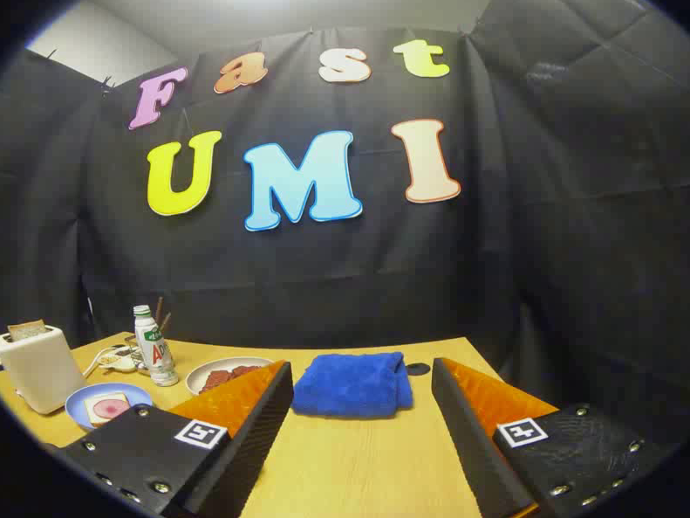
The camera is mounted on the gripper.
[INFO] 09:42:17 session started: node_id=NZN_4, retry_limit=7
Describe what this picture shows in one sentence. A gripper's two jaws reach over a wooden table holding a folded blue cloth, a white toaster, a bottle and plates of food, in front of a black curtain decorated with colorful letters.
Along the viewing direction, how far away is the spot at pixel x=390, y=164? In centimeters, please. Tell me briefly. About 77.9 centimeters from the camera.
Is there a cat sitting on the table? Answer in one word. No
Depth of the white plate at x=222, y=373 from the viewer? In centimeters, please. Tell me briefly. That's 52.5 centimeters.
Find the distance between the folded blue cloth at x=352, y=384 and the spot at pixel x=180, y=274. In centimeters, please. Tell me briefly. 69.3 centimeters or so.
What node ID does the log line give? NZN_4
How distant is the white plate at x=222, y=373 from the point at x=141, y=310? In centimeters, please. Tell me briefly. My estimate is 22.5 centimeters.
